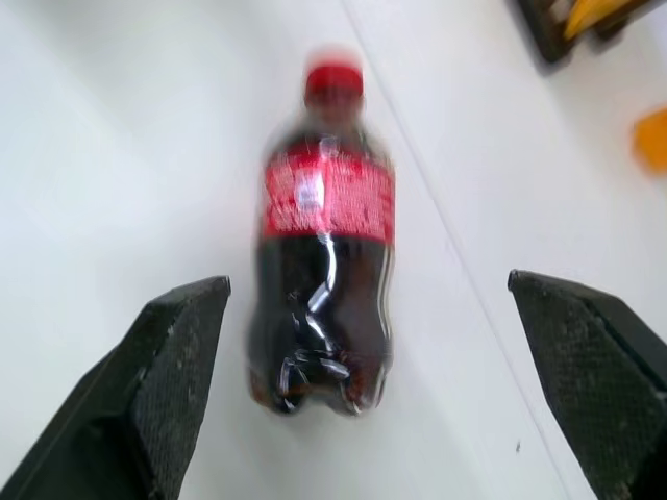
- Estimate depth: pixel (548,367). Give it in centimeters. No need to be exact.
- 9 cm.
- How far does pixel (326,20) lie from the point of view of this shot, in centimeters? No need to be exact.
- 26 cm.
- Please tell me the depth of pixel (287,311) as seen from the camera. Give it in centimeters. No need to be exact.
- 15 cm.
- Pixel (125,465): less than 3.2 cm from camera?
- No.
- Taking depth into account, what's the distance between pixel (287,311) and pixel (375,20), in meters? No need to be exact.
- 0.22 m.
